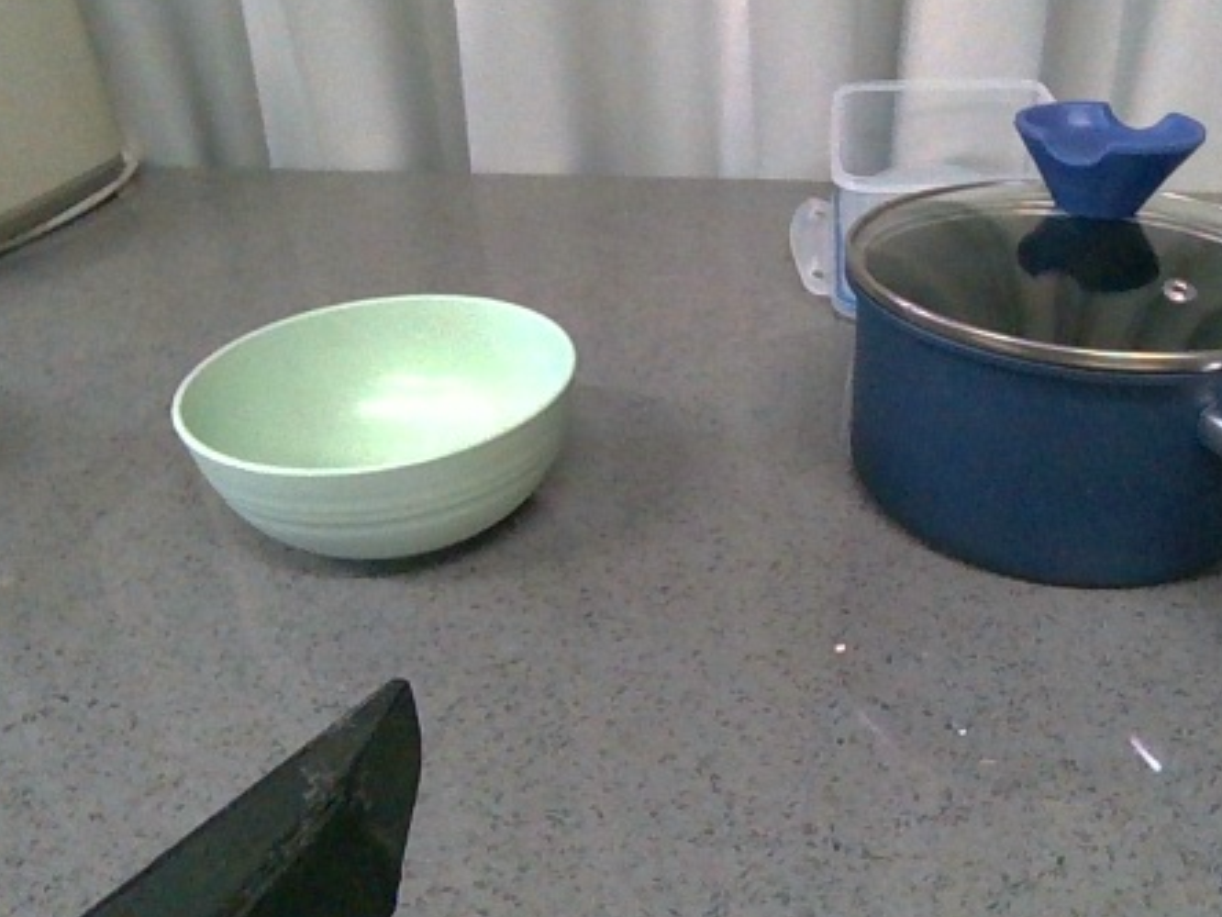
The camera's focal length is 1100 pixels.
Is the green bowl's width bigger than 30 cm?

no

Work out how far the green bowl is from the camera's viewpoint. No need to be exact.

44 cm

